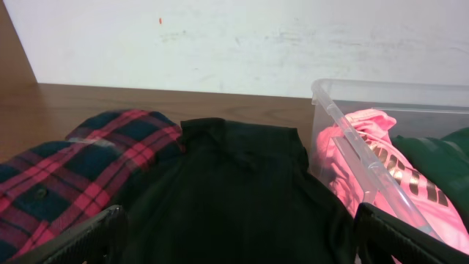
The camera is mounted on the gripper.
If the plaid shirt at pixel (62, 179) gets towed away from the middle of the image, which side goes first, right or left?
Answer: left
Which vertical edge of the picture, right or left, is furthest from the plaid shirt at pixel (62, 179)?
Answer: right
